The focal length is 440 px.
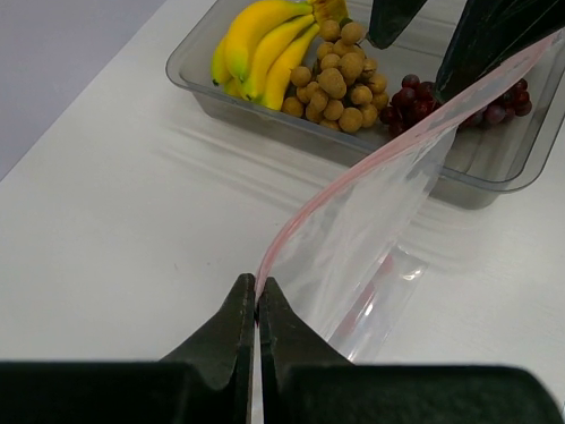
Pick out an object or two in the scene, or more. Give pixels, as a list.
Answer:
- clear tray (195,69)

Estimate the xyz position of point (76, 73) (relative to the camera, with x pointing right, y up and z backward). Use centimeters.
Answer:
(-30.5, 20.5, -64.8)

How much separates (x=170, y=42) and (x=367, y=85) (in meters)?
0.343

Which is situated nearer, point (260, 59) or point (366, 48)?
point (260, 59)

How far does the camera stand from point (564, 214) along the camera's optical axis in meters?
0.464

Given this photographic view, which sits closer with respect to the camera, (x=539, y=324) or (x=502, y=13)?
(x=502, y=13)

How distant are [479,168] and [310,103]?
0.205 metres

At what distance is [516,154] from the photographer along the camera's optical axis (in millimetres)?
470

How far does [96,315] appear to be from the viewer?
18.83 inches

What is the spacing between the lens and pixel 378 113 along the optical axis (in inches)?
21.33

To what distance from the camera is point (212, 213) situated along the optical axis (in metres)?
0.525

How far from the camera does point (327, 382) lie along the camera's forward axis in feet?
0.109

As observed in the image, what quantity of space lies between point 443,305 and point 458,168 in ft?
0.542

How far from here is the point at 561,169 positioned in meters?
0.491

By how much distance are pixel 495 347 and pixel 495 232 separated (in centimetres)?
12.0

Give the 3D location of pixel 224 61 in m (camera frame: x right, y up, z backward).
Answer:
(-0.065, 0.167, -0.496)

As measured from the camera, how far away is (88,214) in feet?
1.804

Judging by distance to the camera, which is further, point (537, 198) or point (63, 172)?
point (63, 172)
